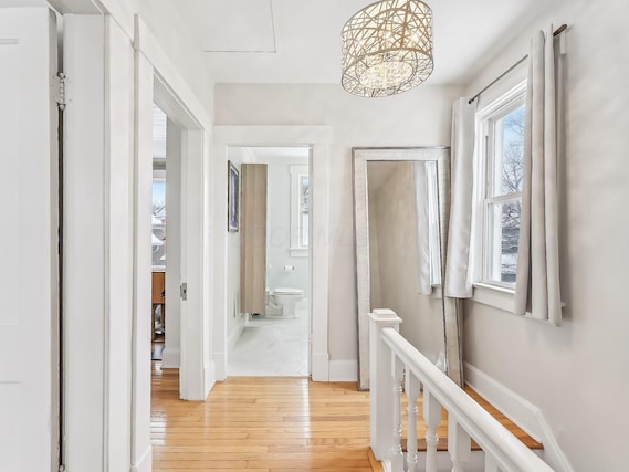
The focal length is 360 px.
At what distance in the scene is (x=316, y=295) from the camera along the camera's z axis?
9.89 ft

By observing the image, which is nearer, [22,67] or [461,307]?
[22,67]

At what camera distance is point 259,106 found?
3.04m

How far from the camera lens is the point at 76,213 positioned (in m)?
1.27

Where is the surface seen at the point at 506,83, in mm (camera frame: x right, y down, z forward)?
(1274, -1013, 2448)

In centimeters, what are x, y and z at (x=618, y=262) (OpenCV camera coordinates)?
(133, 12, 164)

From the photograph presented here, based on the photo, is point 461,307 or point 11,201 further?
point 461,307

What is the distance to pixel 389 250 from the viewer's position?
3.11 meters

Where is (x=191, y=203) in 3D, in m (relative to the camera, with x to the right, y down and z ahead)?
(-0.91, -0.24, 2.62)

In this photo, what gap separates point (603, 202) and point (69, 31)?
235 centimetres

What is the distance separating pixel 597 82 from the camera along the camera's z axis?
69.0 inches

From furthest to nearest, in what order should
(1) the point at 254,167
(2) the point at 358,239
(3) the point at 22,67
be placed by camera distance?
(1) the point at 254,167 > (2) the point at 358,239 > (3) the point at 22,67

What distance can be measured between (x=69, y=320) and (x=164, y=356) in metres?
2.20

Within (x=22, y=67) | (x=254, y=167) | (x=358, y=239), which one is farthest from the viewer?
(x=254, y=167)

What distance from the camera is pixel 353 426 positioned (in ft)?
7.56

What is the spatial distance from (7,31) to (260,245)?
3.79 m

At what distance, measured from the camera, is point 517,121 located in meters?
2.53

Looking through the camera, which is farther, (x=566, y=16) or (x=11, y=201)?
(x=566, y=16)

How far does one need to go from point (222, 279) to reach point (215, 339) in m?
0.51

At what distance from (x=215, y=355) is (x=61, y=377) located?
5.73 feet

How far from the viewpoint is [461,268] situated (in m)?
2.85

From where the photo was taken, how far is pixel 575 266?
1896 mm

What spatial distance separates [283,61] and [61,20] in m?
1.65
